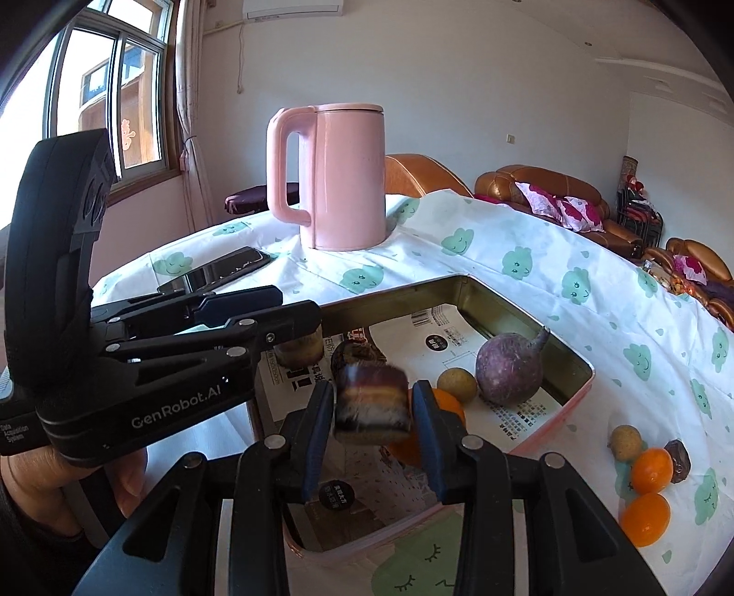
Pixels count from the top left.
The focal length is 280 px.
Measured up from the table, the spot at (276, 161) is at 128 millimeters.
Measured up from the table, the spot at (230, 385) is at 90 millimeters.
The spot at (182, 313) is 74 millimeters above the table.
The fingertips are 49 millimeters off the table.
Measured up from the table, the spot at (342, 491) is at 0 millimeters.
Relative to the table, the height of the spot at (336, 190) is 78 millimeters.
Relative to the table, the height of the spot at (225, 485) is 80 millimeters.
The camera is 156 millimeters above the table.
